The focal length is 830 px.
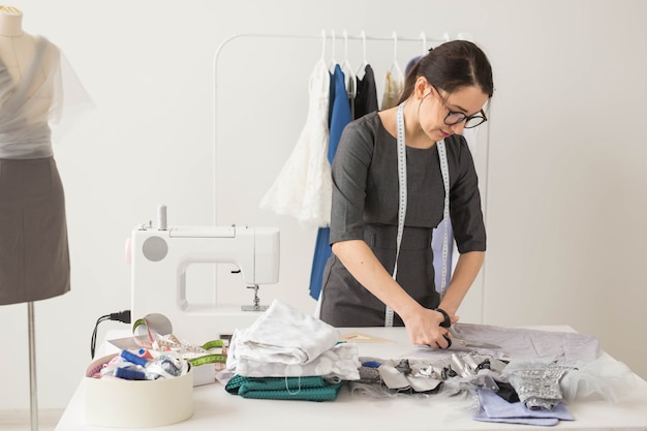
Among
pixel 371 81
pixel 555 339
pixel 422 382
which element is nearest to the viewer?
pixel 422 382

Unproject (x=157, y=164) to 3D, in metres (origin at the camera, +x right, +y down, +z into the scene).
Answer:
(-0.78, -0.24, 3.86)

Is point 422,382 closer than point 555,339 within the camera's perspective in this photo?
Yes

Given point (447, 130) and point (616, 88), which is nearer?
point (447, 130)

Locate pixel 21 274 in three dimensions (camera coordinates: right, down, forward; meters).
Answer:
(-0.99, 0.19, 2.70)

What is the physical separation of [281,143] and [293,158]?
1.40 ft

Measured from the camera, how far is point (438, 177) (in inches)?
96.7

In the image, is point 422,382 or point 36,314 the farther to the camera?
point 36,314

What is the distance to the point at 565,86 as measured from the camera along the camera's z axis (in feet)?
13.2

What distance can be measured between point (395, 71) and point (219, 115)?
0.84 meters

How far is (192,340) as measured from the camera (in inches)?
90.0

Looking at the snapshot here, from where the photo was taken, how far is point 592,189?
13.5ft

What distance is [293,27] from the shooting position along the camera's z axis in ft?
12.6

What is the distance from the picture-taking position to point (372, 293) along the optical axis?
2285mm

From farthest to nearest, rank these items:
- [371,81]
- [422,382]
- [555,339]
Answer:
1. [371,81]
2. [555,339]
3. [422,382]

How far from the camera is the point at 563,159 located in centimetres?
408

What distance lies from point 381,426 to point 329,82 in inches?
80.9

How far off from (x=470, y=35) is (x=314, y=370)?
254 centimetres

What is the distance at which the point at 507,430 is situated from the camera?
1.65 metres

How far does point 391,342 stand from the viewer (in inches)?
86.4

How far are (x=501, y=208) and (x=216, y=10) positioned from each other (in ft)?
5.46

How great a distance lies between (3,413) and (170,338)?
7.55 ft

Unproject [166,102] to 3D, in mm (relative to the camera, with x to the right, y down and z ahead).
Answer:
(-726, -522, 3828)
